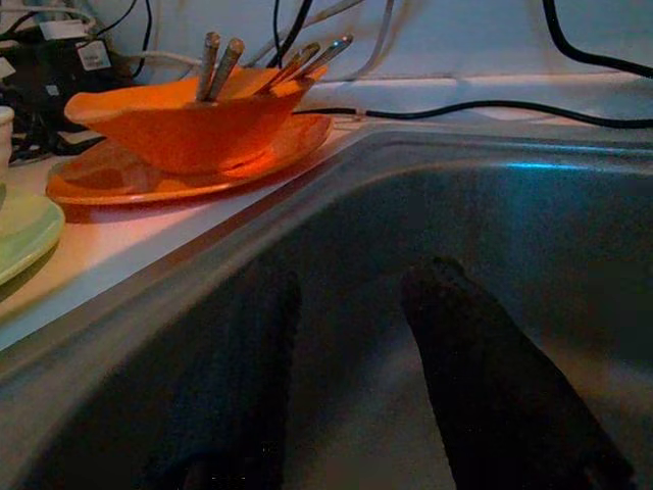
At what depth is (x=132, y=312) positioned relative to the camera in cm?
16.7

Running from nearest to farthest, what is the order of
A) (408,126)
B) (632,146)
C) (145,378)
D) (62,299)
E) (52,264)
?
(145,378) → (62,299) → (52,264) → (632,146) → (408,126)

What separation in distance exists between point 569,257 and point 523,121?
0.129 meters

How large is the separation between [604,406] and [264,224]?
0.268 m

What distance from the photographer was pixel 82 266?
0.209m

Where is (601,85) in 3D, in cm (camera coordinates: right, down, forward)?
(21.1, -11.6, 31.0)

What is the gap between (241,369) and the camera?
0.210 feet

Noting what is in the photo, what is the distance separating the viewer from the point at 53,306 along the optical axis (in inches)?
7.08

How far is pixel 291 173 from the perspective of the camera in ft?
0.970

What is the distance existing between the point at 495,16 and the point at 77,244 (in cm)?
35.4

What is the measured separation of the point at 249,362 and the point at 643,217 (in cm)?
28.0

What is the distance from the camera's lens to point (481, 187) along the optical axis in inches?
11.31

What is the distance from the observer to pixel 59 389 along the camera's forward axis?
0.132m

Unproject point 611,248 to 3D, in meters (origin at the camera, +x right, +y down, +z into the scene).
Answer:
(0.186, 0.008, 0.263)

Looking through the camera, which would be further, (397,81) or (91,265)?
(397,81)

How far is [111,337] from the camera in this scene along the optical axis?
0.505 feet

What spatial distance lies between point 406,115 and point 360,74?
7.2 centimetres

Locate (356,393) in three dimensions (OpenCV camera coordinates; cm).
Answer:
(2.1, 11.1, 28.6)

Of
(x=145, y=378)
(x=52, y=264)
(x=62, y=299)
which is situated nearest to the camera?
(x=145, y=378)

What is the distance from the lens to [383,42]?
0.392 metres

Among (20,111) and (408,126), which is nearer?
(408,126)

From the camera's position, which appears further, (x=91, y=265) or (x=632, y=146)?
(x=632, y=146)

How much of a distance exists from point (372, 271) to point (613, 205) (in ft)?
0.519
